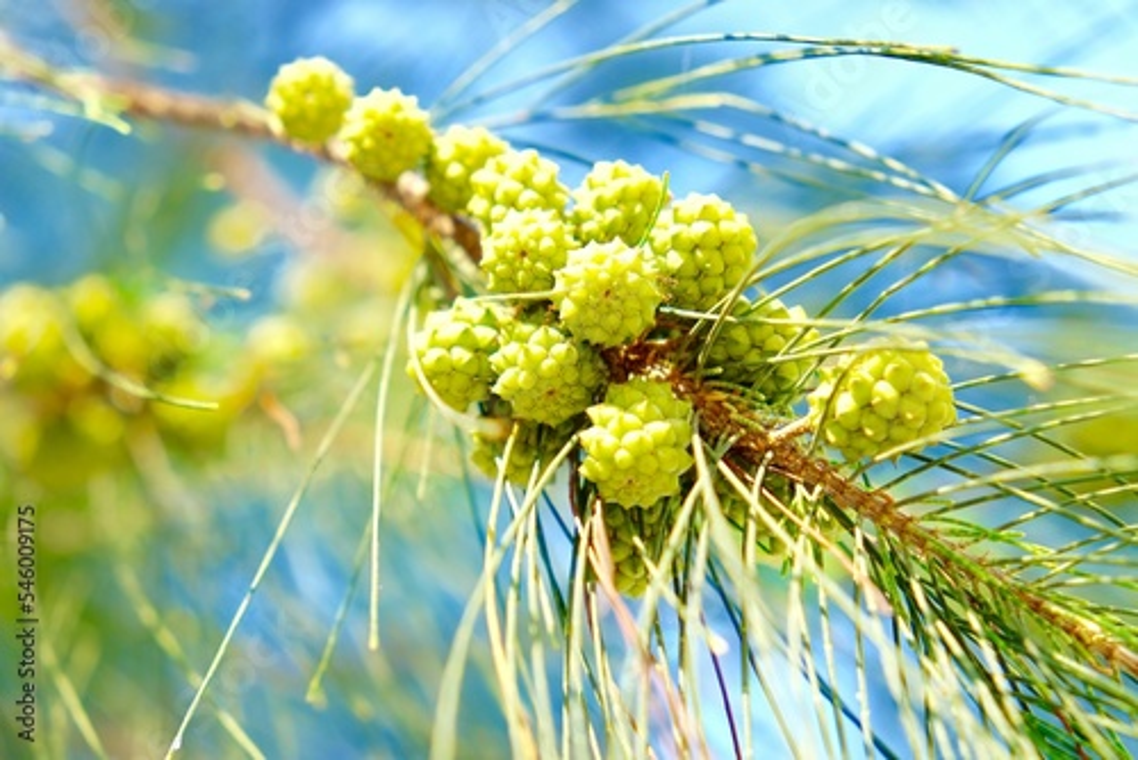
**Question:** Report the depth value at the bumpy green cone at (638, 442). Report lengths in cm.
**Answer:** The estimated depth of the bumpy green cone at (638, 442) from the camera is 20.6 cm.

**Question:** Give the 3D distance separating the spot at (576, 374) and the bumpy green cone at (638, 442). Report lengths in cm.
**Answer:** From the spot at (576, 374) to the bumpy green cone at (638, 442) it is 1.5 cm.

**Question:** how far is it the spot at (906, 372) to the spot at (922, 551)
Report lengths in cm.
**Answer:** The straight-line distance between the spot at (906, 372) and the spot at (922, 551) is 2.3 cm.

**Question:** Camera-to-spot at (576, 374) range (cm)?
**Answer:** As far as I can tell, the spot at (576, 374) is 21.7 cm from the camera.

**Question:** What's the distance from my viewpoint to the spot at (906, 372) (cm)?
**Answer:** The spot at (906, 372) sits 20.5 cm from the camera.

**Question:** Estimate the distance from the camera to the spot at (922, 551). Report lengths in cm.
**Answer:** From where the picture was taken, the spot at (922, 551) is about 21.6 cm away.

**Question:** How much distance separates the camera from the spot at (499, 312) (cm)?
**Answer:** The spot at (499, 312) appears at a camera distance of 22.4 cm.

